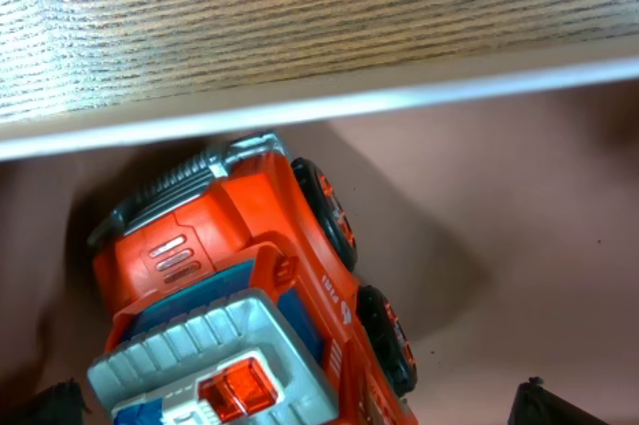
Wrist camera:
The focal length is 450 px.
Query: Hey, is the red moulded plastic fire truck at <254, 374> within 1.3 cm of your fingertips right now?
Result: nope
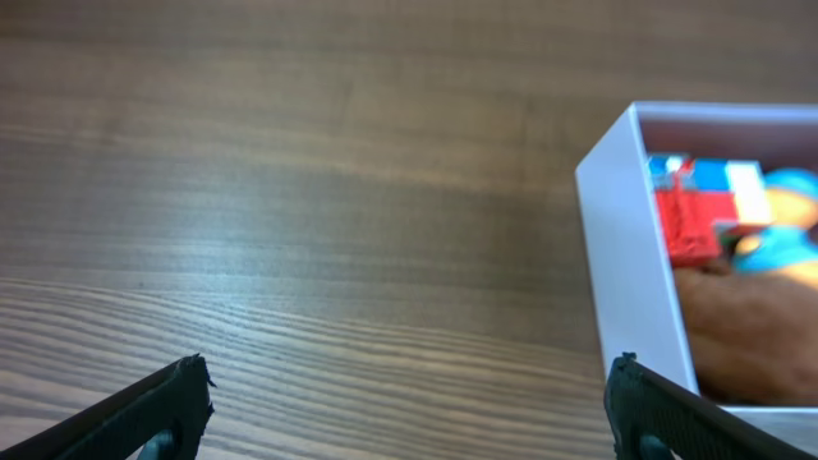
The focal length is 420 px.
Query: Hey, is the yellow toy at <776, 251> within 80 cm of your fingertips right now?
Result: yep
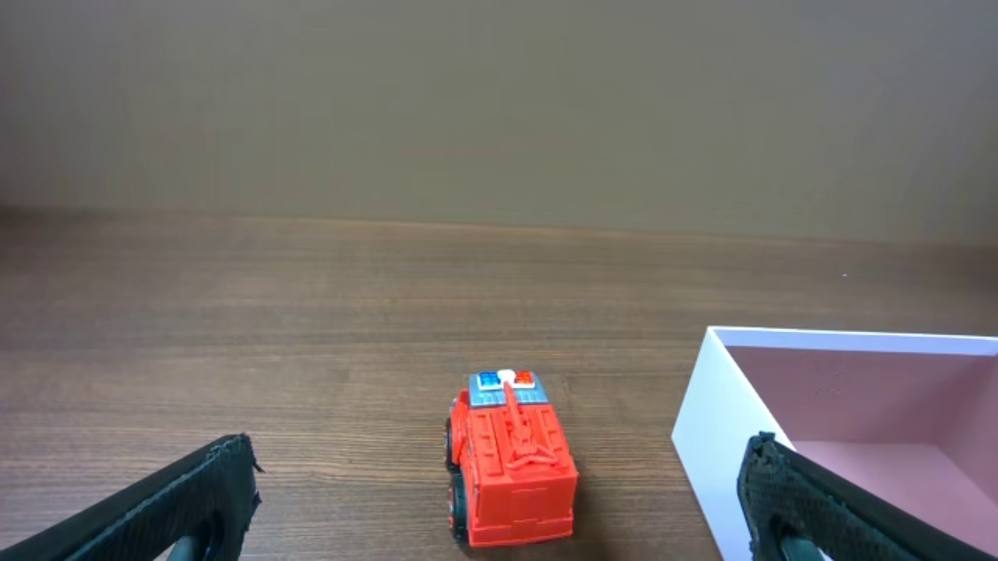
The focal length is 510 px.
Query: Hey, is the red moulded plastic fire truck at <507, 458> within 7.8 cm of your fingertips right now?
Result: nope
